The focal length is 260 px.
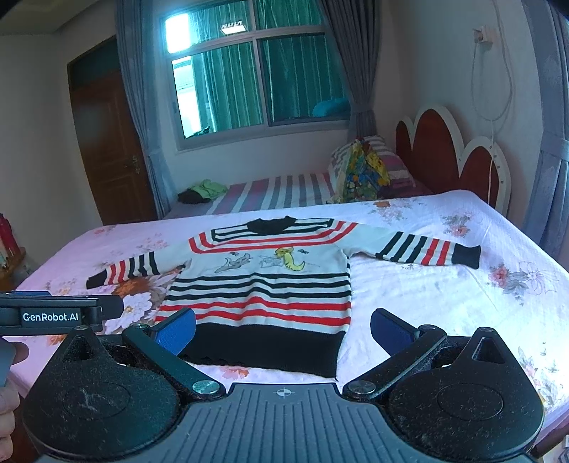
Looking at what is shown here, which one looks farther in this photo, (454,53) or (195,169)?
(195,169)

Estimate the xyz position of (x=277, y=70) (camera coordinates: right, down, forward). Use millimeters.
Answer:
(-65, -1490, 1883)

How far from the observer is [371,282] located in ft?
1.741

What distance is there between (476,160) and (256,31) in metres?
1.938

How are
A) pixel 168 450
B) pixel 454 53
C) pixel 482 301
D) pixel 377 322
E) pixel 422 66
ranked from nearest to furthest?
pixel 168 450 → pixel 377 322 → pixel 482 301 → pixel 454 53 → pixel 422 66

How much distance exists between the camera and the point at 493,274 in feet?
1.500

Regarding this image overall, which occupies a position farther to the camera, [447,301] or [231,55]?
[231,55]

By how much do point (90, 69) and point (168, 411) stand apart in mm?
3039

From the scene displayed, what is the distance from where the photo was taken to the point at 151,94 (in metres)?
1.789

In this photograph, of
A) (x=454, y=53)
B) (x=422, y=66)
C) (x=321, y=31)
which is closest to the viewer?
(x=454, y=53)

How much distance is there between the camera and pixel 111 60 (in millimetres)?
1598

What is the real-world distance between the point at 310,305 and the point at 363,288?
4.66 inches

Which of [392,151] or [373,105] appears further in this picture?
[373,105]

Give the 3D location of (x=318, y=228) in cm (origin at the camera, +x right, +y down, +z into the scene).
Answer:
(9.5, -5.2, 75.2)

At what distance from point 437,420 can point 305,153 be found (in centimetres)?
225.2

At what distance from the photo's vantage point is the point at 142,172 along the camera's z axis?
2163 mm

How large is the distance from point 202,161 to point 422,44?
2009 millimetres

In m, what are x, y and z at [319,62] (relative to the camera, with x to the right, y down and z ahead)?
(0.289, -1.553, 1.826)

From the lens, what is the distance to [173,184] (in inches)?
88.49

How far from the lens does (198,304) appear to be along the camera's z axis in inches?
21.06

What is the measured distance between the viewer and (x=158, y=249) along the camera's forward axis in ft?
2.636

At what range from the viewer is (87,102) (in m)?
1.778

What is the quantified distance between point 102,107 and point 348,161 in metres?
2.300
